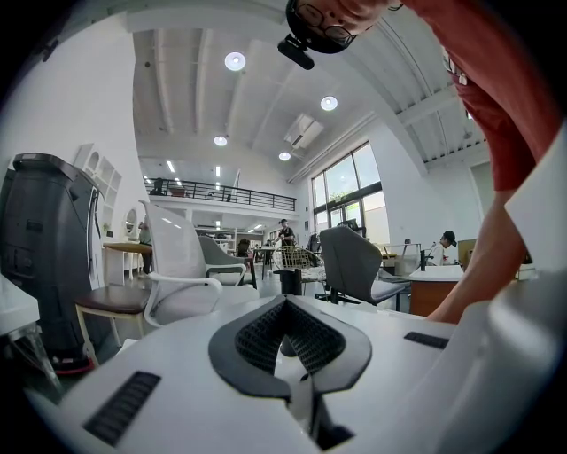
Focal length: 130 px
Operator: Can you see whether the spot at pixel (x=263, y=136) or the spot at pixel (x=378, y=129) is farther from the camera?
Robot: The spot at pixel (x=263, y=136).
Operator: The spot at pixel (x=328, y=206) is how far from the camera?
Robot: Approximately 5.60 meters.
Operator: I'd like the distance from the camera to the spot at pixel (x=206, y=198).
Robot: Approximately 5.43 meters.
